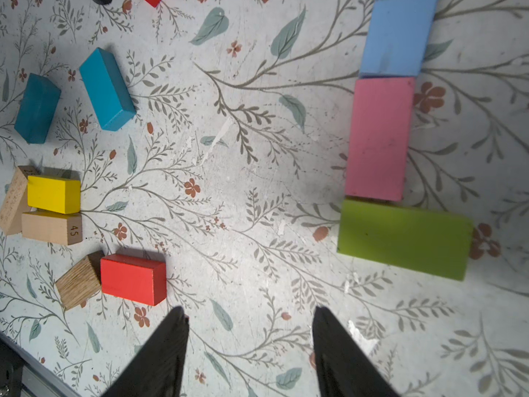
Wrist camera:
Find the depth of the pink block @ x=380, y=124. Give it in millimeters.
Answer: It's about 131 millimeters away.
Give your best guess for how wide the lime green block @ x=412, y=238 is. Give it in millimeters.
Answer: Around 30 millimeters across.
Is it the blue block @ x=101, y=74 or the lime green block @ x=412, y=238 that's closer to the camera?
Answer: The lime green block, by the look of it.
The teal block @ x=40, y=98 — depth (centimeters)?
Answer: Its depth is about 24.1 centimeters.
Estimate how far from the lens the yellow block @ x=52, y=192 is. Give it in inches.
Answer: Estimated at 9.3 inches.
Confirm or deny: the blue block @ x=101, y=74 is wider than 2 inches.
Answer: no
